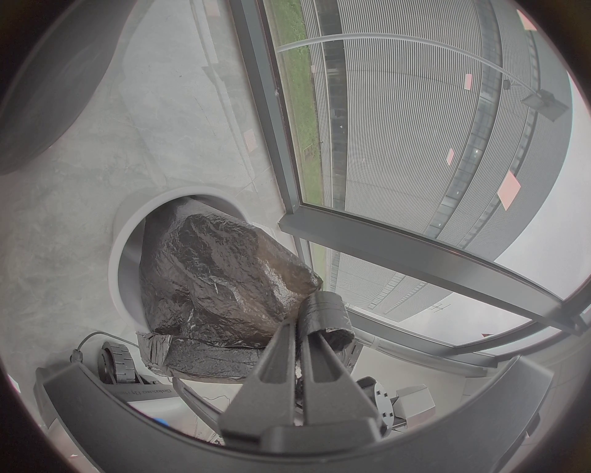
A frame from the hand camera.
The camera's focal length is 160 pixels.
[request] Please compute the straight-line distance between the spot at pixel (368, 148) and the spot at pixel (382, 126). [cm] Return JSON.
[reply] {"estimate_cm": 8.8}
[request] Please compute the straight-line distance between the spot at pixel (431, 242) and the spot at pixel (226, 138). [cm] Return JSON.
[reply] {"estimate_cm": 84.8}
[request] Please compute the straight-line distance between the spot at pixel (362, 114) and the spot at pixel (311, 126). [cm] Return JSON.
[reply] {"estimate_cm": 18.0}
